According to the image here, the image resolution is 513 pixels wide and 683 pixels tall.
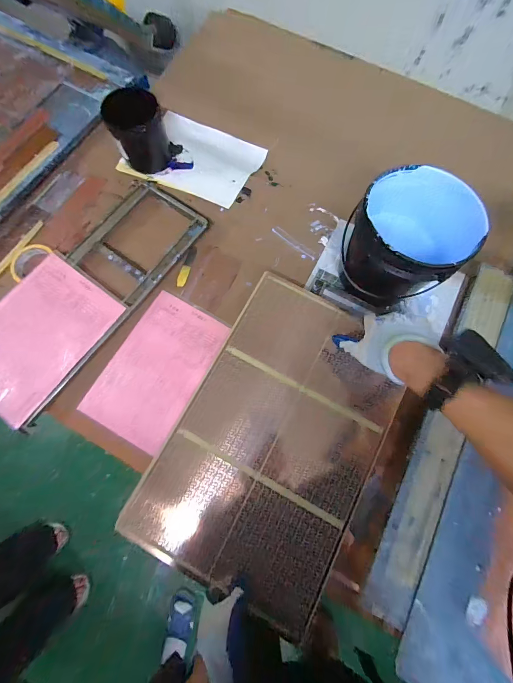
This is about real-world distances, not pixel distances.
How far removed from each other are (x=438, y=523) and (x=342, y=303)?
17.02 inches

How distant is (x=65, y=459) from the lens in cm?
55.5

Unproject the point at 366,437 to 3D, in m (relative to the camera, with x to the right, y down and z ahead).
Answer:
(0.193, 0.168, 0.500)

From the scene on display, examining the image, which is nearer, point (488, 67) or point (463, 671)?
point (463, 671)

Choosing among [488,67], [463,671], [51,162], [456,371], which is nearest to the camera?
[456,371]

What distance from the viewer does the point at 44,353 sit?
1.861ft

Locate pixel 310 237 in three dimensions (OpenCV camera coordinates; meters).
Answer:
(0.127, -0.248, 0.675)

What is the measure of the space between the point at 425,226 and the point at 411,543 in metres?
0.57

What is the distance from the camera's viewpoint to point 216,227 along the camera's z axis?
664mm

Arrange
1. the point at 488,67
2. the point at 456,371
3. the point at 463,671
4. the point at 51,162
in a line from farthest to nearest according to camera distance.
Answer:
the point at 488,67 > the point at 51,162 > the point at 463,671 > the point at 456,371

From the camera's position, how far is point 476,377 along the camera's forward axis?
12.91 inches

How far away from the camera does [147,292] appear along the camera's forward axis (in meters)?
0.61

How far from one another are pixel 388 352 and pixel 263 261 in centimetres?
36.1

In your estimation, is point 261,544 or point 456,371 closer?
point 456,371

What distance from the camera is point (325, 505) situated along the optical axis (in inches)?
18.84

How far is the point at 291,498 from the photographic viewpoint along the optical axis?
482mm

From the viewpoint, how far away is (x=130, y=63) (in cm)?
96.9

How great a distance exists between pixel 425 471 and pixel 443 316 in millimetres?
327

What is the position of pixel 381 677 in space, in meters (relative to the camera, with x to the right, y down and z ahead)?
(0.189, 0.509, 0.431)

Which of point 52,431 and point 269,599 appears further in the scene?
point 52,431

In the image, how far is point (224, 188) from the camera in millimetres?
707

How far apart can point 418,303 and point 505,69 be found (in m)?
0.74

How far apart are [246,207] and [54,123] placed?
54.2cm
